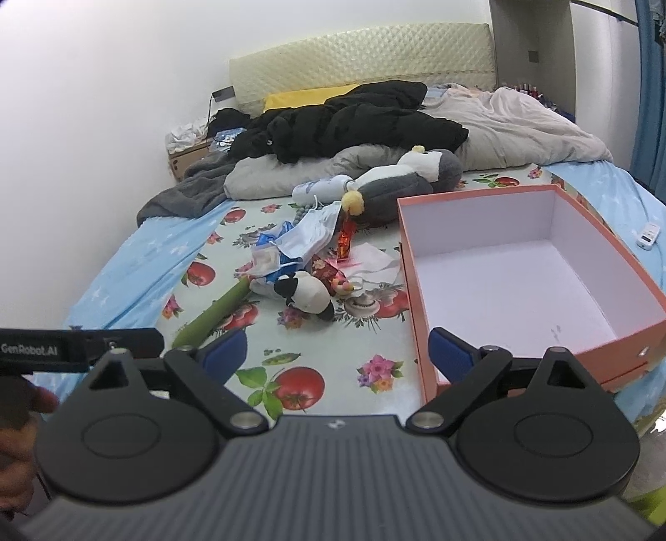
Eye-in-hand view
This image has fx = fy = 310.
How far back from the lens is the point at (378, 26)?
~65.2 in
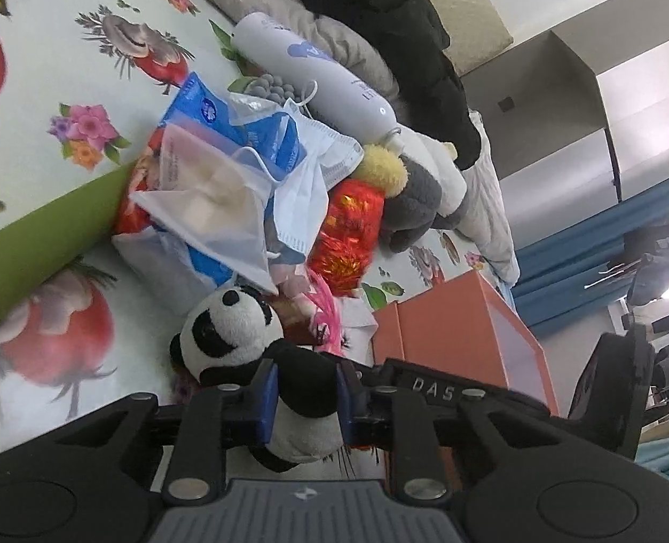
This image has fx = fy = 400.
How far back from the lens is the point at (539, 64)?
~72.5 in
